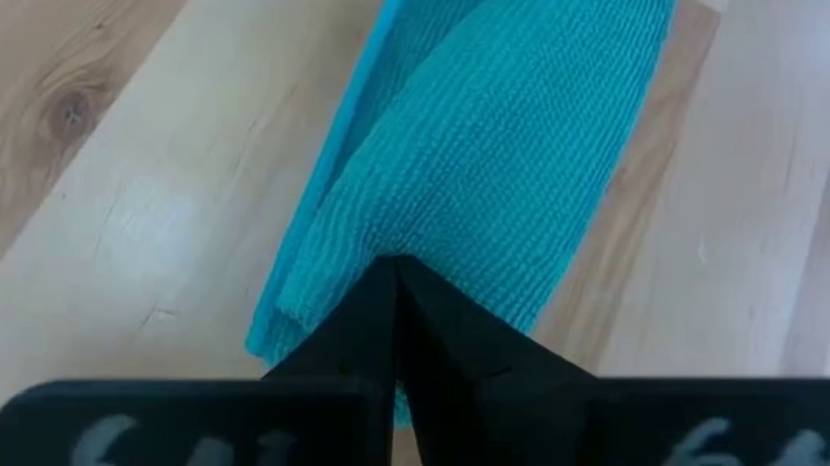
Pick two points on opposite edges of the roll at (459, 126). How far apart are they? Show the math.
Real span ~ 6.5 cm
Edge pixels: (349, 80), (605, 188)
Span in the image = sqrt((605 - 349)**2 + (188 - 80)**2) = 278 px
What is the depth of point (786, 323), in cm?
12.2
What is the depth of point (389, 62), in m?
0.117
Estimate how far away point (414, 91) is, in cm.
10.5
